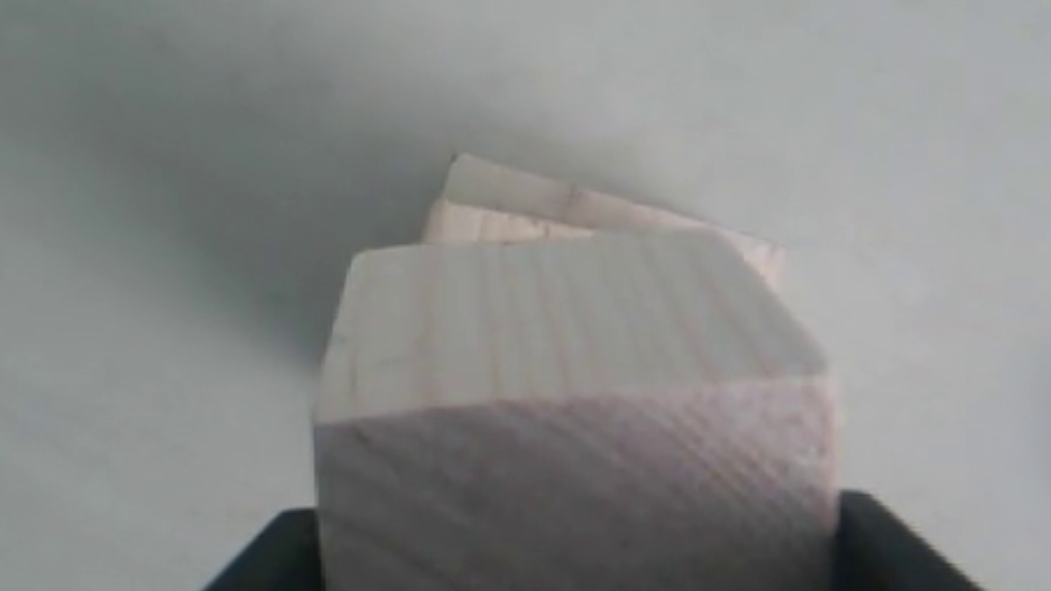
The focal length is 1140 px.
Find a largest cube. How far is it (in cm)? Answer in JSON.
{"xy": [576, 490], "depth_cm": 10.4}
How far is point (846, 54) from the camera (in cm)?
33.1
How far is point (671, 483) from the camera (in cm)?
10.5
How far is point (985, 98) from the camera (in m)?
0.328
